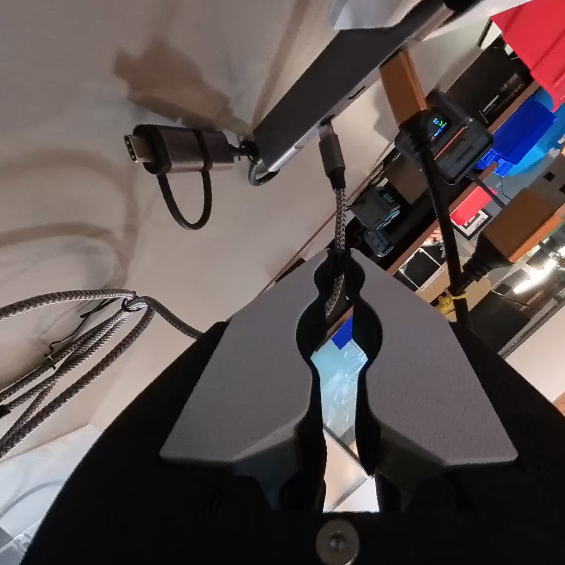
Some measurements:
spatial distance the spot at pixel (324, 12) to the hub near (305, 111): 4.8 centimeters
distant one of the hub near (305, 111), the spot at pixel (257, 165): the spot at pixel (257, 165)
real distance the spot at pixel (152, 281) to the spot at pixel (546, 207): 21.5 centimeters
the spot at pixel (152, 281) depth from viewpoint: 24.6 centimeters
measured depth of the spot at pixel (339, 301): 179.9 centimeters
